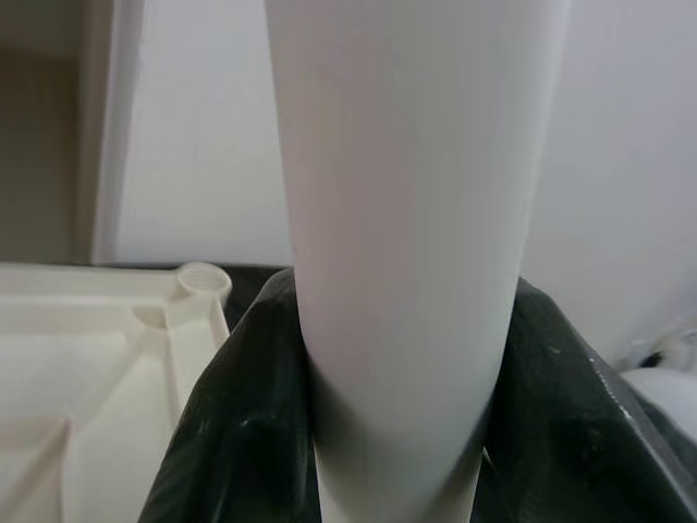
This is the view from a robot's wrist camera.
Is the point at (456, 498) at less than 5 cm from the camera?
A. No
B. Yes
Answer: A
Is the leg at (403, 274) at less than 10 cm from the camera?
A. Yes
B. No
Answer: A
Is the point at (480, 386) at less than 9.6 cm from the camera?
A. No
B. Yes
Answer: B
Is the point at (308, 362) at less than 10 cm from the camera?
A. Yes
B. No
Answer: A
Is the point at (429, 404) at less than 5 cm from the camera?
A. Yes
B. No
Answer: B
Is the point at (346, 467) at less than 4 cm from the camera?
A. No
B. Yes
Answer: A
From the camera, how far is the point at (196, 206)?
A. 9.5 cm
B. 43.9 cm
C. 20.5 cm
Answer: B
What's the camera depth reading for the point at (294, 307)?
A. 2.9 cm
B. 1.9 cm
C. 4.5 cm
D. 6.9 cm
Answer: D
